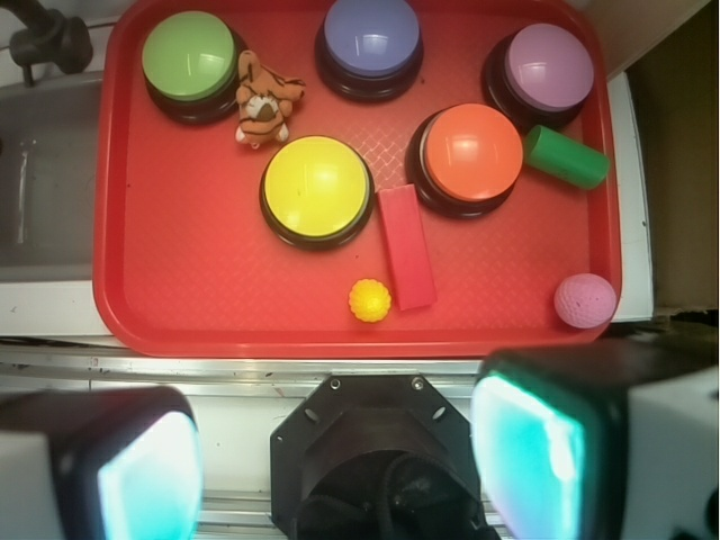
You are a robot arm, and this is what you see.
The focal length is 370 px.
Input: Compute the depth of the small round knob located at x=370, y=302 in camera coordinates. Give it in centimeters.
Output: 26.6 centimeters.
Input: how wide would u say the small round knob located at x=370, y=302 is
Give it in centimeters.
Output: 3.0 centimeters.
